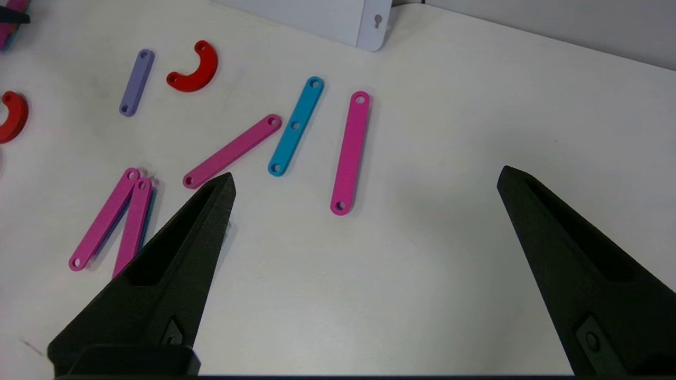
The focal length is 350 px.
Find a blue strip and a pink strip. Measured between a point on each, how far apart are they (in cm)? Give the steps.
Blue strip: pixel (297, 124), depth ≈ 37.7 cm
Pink strip: pixel (264, 128), depth ≈ 37.8 cm
Gap in the image plane ≈ 3.6 cm
Depth gap = 37.8 − 37.7 = 0.1 cm
Straight-line distance = √(gap in the image plane² + depth gap²) = √(3.6² + 0.1²) = 3.6 cm
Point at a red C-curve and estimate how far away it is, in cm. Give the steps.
Pixel: (186, 83)
Edge pixels: (178, 90), (214, 49)
Size in pixels = √((214 − 178)² + (90 − 49)²) = 55 px
Physical size ≈ 6.4 cm
Distance from the camera = focal length × physical size / size in pixels = 350 × 6.4 / 55 = 40.7 cm
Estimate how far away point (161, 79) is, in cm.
42.2
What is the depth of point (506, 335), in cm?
30.6
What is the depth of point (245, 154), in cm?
38.3
